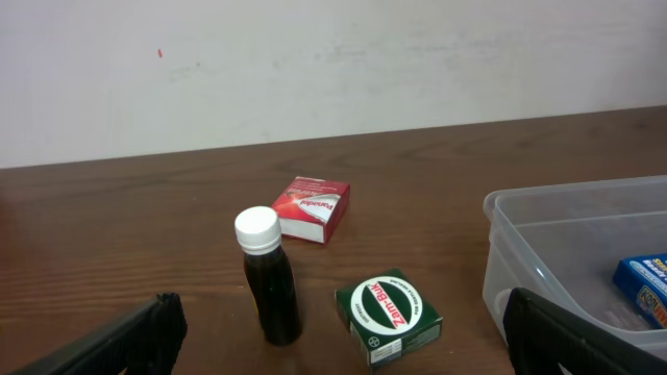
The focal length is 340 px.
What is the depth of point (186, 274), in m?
0.344
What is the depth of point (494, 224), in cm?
24.2
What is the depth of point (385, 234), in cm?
37.7
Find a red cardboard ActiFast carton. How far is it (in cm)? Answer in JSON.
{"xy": [309, 206], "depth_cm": 37.2}
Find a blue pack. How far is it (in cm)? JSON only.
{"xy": [640, 276], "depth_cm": 26.2}
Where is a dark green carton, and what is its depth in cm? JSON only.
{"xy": [392, 321], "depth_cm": 25.0}
